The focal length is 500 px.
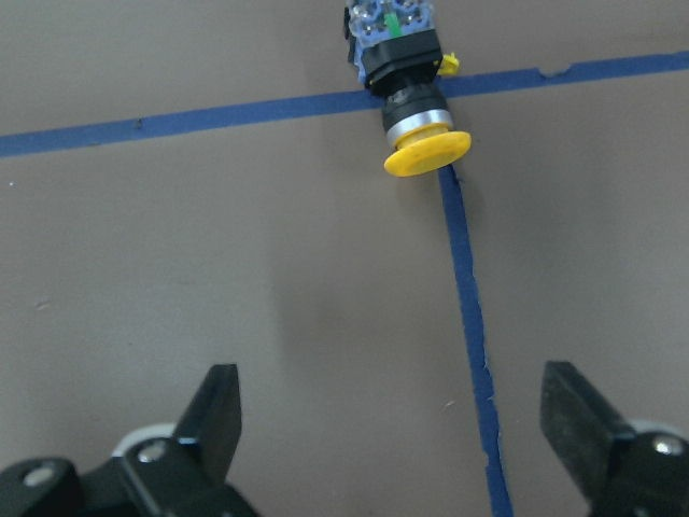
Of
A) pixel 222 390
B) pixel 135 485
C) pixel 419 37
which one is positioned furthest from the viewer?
pixel 419 37

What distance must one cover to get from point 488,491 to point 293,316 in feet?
0.394

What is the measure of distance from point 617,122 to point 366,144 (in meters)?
0.126

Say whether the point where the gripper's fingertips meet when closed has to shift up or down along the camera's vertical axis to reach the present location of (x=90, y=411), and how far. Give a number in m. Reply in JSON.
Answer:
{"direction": "down", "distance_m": 0.029}

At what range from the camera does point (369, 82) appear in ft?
0.726

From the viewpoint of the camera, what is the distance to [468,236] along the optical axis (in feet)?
0.782

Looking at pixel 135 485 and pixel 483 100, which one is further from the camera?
pixel 483 100

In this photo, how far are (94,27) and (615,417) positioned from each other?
256 mm

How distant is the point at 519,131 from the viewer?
0.245 meters

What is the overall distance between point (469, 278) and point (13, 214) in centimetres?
20.7

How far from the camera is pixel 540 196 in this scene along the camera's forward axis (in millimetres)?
243

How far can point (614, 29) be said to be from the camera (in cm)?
25.3

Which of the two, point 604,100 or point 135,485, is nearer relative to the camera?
point 135,485

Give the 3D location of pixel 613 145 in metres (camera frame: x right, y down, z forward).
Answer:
(0.128, -0.055, 0.248)

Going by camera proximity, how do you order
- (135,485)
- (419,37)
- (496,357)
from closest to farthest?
(135,485) < (419,37) < (496,357)

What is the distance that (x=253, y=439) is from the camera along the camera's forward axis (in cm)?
22.3

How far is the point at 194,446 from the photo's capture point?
10.9 cm

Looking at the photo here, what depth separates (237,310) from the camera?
0.227 meters

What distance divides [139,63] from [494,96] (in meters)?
0.168

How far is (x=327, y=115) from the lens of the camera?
0.777ft

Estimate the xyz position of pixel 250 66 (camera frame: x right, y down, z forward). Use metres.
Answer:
(-0.048, -0.089, 0.235)

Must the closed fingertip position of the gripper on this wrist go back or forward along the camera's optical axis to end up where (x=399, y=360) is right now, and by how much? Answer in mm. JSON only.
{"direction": "forward", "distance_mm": 72}

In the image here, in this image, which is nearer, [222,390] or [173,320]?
[222,390]

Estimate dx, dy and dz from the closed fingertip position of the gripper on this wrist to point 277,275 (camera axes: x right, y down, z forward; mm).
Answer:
(-46, -30, 70)

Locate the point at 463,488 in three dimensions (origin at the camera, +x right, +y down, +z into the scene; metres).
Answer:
(0.050, 0.106, 0.230)

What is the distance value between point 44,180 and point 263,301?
0.111 m

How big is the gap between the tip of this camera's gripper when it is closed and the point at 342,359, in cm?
7.2
